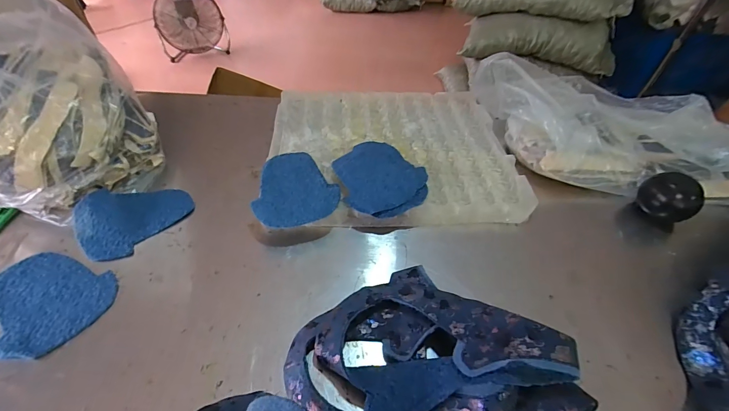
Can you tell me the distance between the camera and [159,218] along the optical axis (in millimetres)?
527

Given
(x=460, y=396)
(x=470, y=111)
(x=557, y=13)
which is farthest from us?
(x=557, y=13)

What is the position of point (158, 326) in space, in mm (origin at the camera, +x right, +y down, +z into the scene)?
(-253, 148, 417)

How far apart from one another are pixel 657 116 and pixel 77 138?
40.21 inches

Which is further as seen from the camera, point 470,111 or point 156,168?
point 470,111

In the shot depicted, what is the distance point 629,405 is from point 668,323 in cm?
16.2

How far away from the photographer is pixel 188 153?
2.230 feet

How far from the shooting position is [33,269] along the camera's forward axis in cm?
46.0

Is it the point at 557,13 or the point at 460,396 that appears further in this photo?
the point at 557,13

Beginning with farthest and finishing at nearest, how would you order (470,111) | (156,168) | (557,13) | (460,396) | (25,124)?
(557,13) → (470,111) → (156,168) → (25,124) → (460,396)

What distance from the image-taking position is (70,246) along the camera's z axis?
0.49 metres

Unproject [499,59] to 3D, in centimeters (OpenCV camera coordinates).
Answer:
(27.3, -29.5, 68.6)

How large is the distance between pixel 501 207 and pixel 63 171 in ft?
2.20

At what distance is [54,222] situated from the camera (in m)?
0.52

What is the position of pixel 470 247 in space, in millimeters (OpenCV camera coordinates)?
(163, 65, 522)

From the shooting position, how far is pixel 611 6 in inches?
80.58

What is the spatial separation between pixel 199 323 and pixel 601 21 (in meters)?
2.76

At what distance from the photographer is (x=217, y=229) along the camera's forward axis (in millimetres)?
527

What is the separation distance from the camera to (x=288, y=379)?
0.37 m

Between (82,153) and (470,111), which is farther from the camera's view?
(470,111)

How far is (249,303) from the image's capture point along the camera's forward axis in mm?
442

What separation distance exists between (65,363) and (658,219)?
0.89 meters

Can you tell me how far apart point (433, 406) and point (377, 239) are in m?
0.24
